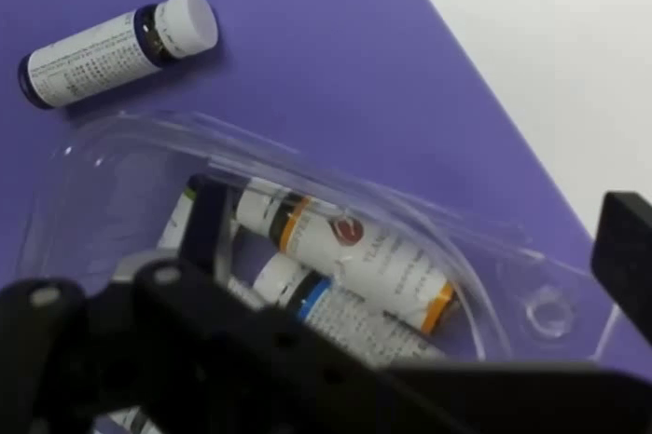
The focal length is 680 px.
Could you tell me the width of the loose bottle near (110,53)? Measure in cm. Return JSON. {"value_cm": 2.5}
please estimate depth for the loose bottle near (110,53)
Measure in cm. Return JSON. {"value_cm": 25.6}
